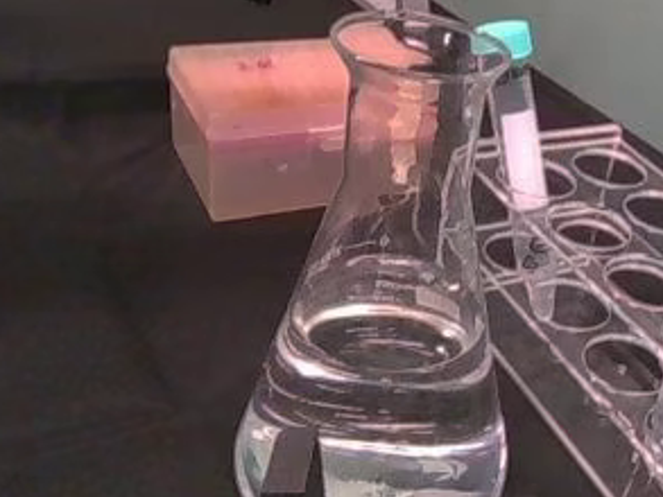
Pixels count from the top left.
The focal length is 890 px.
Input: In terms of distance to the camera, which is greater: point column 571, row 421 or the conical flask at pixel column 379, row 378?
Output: Probably point column 571, row 421.
